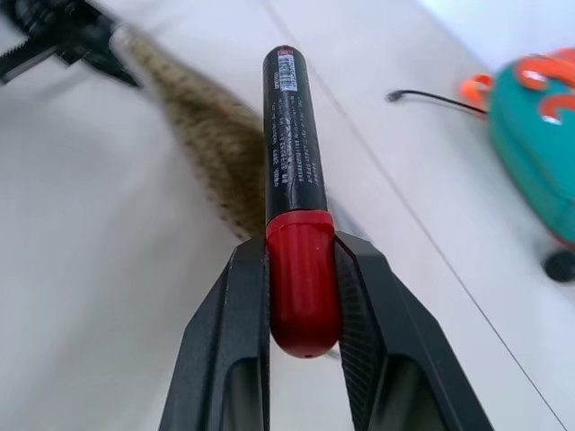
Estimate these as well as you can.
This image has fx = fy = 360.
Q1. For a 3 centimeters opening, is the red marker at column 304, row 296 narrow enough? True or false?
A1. True.

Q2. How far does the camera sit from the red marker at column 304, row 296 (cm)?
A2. About 8.2 centimeters.

